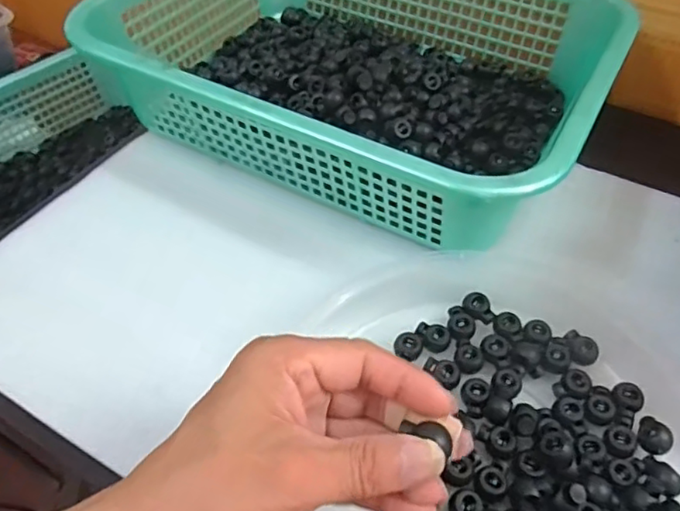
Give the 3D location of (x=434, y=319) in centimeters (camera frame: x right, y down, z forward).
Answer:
(6.2, 4.1, 39.2)

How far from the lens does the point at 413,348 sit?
37.3 cm

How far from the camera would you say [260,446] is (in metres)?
0.228

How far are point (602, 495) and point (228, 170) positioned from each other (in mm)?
383

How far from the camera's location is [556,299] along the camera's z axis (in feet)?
1.319

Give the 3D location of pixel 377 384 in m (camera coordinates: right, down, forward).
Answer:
(0.016, 0.054, 0.256)

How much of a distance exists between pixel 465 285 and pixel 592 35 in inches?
10.21

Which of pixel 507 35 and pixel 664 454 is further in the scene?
pixel 507 35

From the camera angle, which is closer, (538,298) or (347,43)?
(538,298)

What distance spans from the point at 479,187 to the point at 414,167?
3.9 centimetres

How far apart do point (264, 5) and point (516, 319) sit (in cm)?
43.2

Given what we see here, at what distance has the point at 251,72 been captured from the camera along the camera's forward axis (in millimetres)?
532

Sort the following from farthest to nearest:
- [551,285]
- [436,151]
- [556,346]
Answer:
1. [436,151]
2. [551,285]
3. [556,346]

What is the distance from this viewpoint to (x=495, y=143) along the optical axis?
0.467 m

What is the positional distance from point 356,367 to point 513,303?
0.583ft

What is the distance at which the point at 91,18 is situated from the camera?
18.47 inches

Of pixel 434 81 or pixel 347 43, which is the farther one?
pixel 347 43

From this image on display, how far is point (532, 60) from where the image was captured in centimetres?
54.7

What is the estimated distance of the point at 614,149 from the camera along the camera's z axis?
1.903 feet

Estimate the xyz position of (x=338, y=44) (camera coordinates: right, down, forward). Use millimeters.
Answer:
(-1, -195, 552)

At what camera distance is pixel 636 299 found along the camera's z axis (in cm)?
40.2

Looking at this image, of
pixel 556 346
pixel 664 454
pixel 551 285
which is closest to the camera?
pixel 664 454

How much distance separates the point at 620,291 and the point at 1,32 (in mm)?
803
